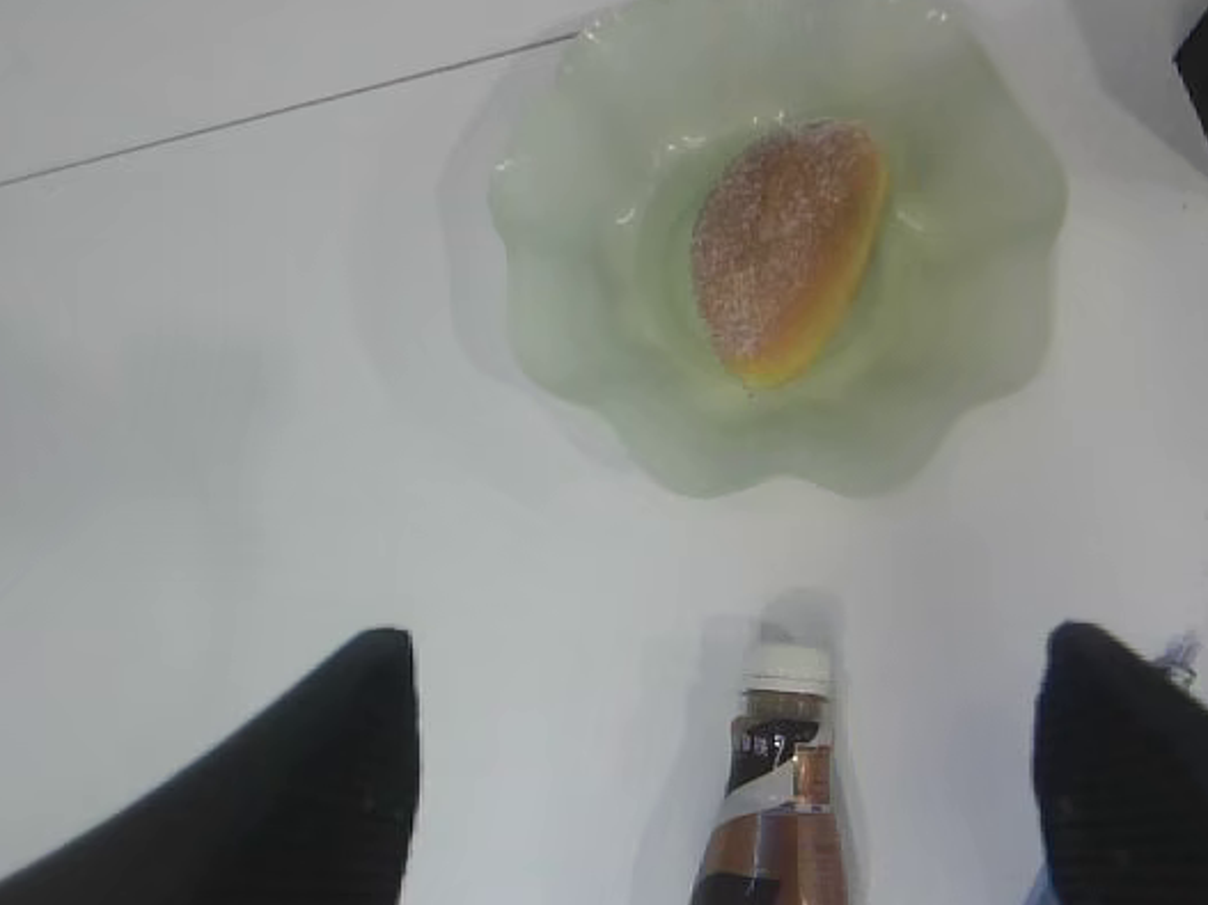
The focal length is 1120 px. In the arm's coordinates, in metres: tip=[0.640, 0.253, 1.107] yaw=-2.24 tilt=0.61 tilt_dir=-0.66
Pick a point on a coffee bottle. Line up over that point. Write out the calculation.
Coffee bottle: at (769, 899)
Where the gripper would land: (720, 695)
Offset right in the image ≈ 0.017 m
Offset up in the image ≈ -0.065 m
Image right, in the arm's axes = (cos(yaw), sin(yaw)) = (cos(-2.24), sin(-2.24)) = (-0.620, -0.784)
Image up, in the arm's axes = (-sin(yaw), cos(yaw)) = (0.784, -0.620)
Move = offset right * image right + offset up * image up = 0.017 * (-0.620, -0.784) + (-0.065) * (0.784, -0.620) = (-0.062, 0.027) m
Goal = tip + move = (0.640, 0.253) + (-0.062, 0.027) = (0.578, 0.280) m
Length of the move = sqrt((-0.062)^2 + 0.027^2) = 0.068 m
Lined up before moving (within 0.02 m)? 0.068 >= 0.02, so no
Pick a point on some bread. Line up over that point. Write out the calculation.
Bread: at (789, 216)
Where the gripper would land: (720, 695)
Offset right in the image ≈ 0.025 m
Offset up in the image ≈ 0.170 m
Image right, in the arm's axes = (cos(yaw), sin(yaw)) = (cos(-2.24), sin(-2.24)) = (-0.620, -0.784)
Image up, in the arm's axes = (-sin(yaw), cos(yaw)) = (0.784, -0.620)
Move = offset right * image right + offset up * image up = 0.025 * (-0.620, -0.784) + 0.170 * (0.784, -0.620) = (0.118, -0.125) m
Goal = tip + move = (0.640, 0.253) + (0.118, -0.125) = (0.758, 0.128) m
Length of the move = sqrt(0.118^2 + (-0.125)^2) = 0.172 m
Lined up before moving (within 0.02 m)? 0.172 >= 0.02, so no
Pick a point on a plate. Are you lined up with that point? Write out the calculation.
Plate: at (684, 74)
Where the gripper would land: (720, 695)
Offset right in the image ≈ -0.016 m
Offset up in the image ≈ 0.247 m
Image right, in the arm's axes = (cos(yaw), sin(yaw)) = (cos(-2.24), sin(-2.24)) = (-0.620, -0.784)
Image up, in the arm's axes = (-sin(yaw), cos(yaw)) = (0.784, -0.620)
Move = offset right * image right + offset up * image up = -0.016 * (-0.620, -0.784) + 0.247 * (0.784, -0.620) = (0.204, -0.141) m
Goal = tip + move = (0.640, 0.253) + (0.204, -0.141) = (0.844, 0.112) m
Length of the move = sqrt(0.204^2 + (-0.141)^2) = 0.248 m
Lined up (within 0.02 m)? 0.248 >= 0.02, so no
